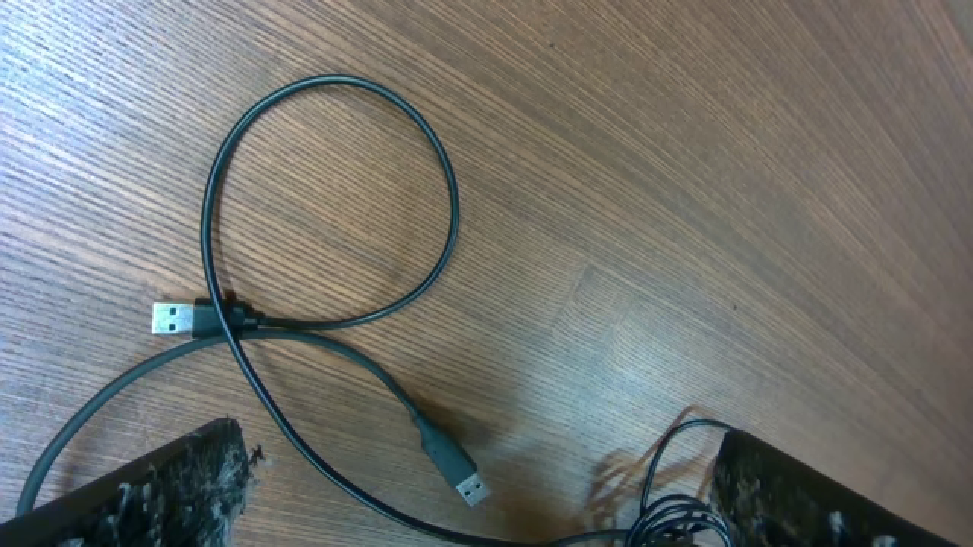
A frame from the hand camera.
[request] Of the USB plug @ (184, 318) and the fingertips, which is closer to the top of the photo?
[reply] The USB plug @ (184, 318)
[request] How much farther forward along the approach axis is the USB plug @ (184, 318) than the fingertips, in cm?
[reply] 8.3 cm
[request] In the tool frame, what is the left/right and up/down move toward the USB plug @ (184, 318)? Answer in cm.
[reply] Left by 11.0 cm / down by 2.1 cm
